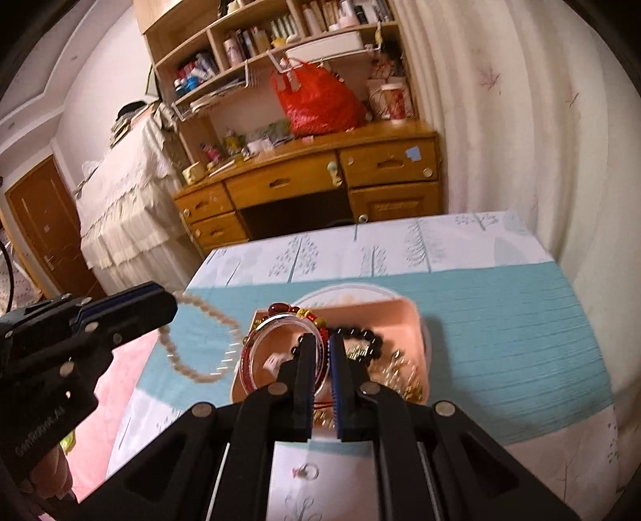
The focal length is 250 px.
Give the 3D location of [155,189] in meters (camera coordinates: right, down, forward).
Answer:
(-0.888, -0.461, 1.034)

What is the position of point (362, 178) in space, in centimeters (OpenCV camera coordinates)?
(14.5, -34.4, 81.6)

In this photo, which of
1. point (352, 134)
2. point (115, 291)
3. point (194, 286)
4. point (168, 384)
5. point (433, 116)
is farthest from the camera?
point (115, 291)

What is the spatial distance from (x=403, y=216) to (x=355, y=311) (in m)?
0.733

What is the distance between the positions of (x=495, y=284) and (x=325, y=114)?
2.852 ft

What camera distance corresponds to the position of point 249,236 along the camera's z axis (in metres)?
1.113

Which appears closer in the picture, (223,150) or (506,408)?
(506,408)

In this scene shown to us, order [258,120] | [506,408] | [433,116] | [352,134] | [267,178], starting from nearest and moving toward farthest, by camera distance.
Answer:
1. [506,408]
2. [433,116]
3. [352,134]
4. [267,178]
5. [258,120]

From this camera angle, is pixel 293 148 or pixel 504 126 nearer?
pixel 504 126

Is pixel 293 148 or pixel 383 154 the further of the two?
pixel 293 148

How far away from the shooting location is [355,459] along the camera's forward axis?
0.173 metres

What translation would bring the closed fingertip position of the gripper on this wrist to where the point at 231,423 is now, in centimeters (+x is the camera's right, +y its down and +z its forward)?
(-3.1, 1.2, -6.3)

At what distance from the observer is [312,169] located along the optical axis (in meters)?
0.828

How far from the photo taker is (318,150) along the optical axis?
0.776 metres

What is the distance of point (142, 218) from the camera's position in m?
1.028

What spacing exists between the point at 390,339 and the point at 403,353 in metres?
0.024

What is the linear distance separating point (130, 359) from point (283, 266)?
57.8 cm

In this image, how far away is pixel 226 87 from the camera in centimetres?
79.1

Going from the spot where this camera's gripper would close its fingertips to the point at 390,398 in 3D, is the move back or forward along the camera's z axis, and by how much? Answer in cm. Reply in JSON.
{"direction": "back", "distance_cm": 5.6}

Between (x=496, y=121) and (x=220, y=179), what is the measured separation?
0.979 metres

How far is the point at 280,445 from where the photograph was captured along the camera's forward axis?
19.9 cm

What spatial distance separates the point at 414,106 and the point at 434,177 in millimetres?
403

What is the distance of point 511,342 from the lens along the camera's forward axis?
20.1cm

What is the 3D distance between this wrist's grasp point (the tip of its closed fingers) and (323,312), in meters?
0.135

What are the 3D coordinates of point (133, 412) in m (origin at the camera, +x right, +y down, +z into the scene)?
(-0.298, 0.216, 0.255)

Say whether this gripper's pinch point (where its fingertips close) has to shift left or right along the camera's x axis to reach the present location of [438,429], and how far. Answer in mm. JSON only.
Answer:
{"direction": "right", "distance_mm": 33}

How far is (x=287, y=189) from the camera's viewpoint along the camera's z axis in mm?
907
